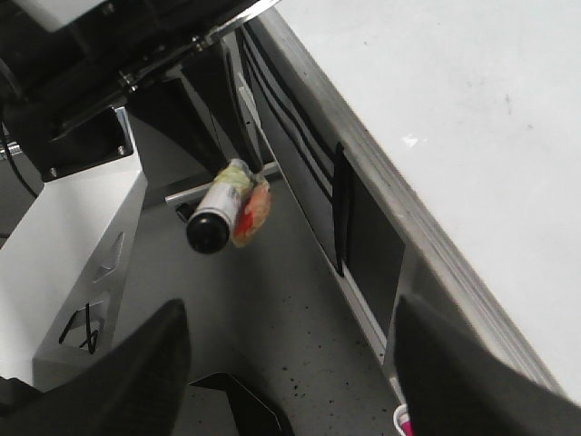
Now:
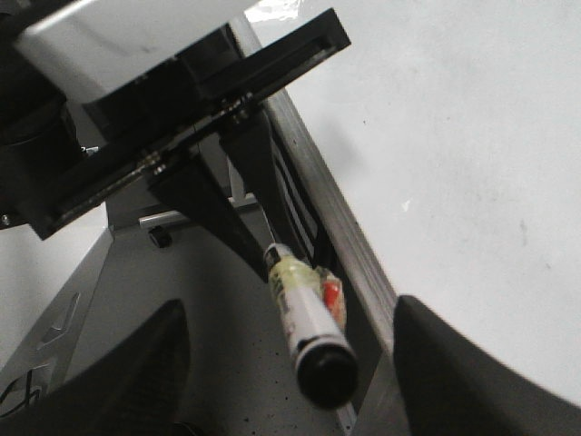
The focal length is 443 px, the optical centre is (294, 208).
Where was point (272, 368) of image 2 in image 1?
[304, 320]
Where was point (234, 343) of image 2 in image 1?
[266, 302]
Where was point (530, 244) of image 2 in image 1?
[514, 113]
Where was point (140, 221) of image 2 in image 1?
[166, 199]
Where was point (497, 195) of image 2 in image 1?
[485, 79]
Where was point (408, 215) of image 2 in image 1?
[410, 112]
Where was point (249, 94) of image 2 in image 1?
moved
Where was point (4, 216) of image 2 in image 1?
[52, 169]
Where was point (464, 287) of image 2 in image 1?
[461, 160]
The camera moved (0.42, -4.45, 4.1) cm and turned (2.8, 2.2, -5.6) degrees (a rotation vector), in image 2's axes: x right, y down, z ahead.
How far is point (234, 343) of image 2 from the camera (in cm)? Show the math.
In image 1: (266, 302)
Lens distortion: small
Corrected for the turn = (266, 302) rotated by (-2.8, -2.2, 5.6) degrees = (238, 321)
Disparity in y = 321 − 343 = -22 px
Pixels from centre = 321 − 208 = 113 px
Depth = (focal length × move down − pixels from centre × move ahead) ÷ disparity = (443 × (-4.45) − 113 × 4.1) ÷ (-22) = (-1971.35 − 463.3) ÷ (-22) = -2434.65 ÷ (-22) = 110.7 cm
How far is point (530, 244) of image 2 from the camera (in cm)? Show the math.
In image 1: (514, 113)
Lens distortion: small
Corrected for the turn = (514, 113) rotated by (-2.8, -2.2, 5.6) degrees = (498, 157)
Disparity in y = 157 − 244 = -87 px
Pixels from centre = 157 − 208 = -51 px
Depth = (focal length × move down − pixels from centre × move ahead) ÷ disparity = (443 × (-4.45) − (-51) × 4.1) ÷ (-87) = (-1971.35 − (-209.1)) ÷ (-87) = -1762.25 ÷ (-87) = 20.3 cm
